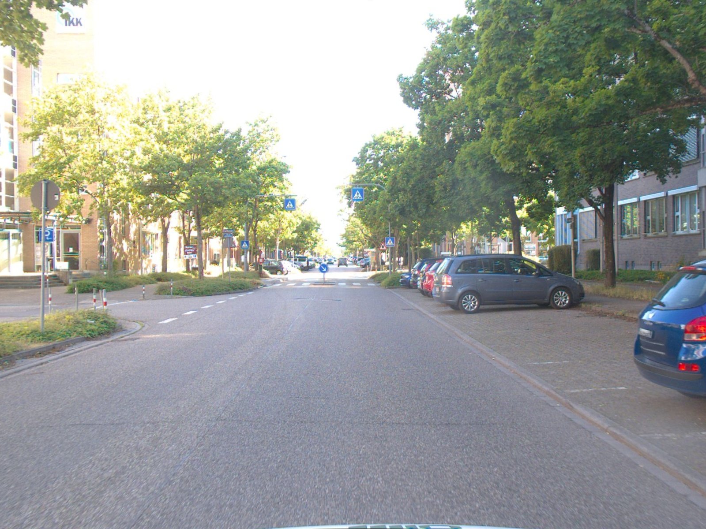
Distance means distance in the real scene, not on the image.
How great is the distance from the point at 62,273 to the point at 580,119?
36.2m

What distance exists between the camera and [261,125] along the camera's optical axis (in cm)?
5853

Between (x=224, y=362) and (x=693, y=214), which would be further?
(x=693, y=214)

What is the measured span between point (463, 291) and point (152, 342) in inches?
359

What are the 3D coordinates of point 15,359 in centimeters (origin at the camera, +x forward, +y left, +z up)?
(1205, 564, -151)

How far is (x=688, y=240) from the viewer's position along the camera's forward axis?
37.8 meters

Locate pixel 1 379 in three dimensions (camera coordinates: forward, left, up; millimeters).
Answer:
(10527, 5129, -1599)

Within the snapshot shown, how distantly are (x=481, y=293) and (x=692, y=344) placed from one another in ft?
45.8

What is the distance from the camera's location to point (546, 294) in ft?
67.3

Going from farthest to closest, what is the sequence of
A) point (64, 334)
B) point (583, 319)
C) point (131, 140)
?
point (131, 140) > point (583, 319) > point (64, 334)

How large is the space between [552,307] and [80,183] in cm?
2925

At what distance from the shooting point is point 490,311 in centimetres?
2070

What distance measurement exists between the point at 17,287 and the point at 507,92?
32.8 metres

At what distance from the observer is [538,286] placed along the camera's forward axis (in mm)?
20448

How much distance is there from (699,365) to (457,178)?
2652 cm

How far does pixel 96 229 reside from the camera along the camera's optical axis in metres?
50.1

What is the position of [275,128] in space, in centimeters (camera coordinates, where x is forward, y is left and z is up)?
(5757, 628, 1047)

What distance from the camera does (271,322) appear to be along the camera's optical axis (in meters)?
18.3

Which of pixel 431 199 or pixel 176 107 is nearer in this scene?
pixel 431 199

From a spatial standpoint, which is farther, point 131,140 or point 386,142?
point 386,142

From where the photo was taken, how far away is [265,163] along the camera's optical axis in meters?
58.4

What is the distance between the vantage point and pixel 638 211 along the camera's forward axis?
4452 cm

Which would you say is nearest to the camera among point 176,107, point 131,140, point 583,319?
point 583,319
